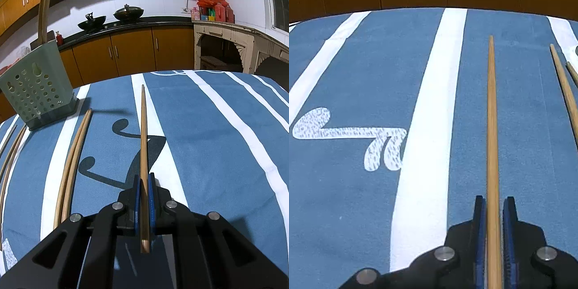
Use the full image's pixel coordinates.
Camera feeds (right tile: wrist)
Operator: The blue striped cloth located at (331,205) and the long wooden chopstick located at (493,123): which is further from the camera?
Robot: The long wooden chopstick
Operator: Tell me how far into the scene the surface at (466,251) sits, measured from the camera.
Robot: 83 millimetres
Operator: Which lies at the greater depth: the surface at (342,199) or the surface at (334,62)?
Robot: The surface at (334,62)
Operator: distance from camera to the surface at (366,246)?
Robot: 121 millimetres
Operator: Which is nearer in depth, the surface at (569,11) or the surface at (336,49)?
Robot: The surface at (336,49)
